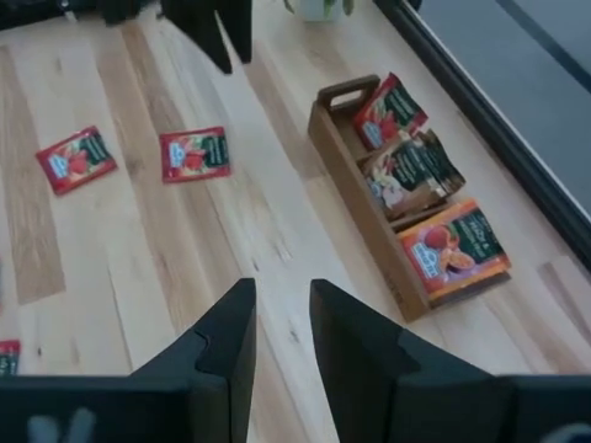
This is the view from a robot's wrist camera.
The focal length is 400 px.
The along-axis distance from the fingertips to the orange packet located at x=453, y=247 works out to 8.6 inches.
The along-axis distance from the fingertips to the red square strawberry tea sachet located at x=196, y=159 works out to 13.9 inches.
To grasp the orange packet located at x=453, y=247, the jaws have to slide right.
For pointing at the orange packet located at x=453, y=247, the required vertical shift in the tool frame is down.
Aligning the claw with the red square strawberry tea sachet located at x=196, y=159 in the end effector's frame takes 2.6 inches left and 1.4 inches down.
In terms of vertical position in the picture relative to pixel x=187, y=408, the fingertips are further up.
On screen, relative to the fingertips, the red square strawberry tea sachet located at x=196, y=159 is higher.
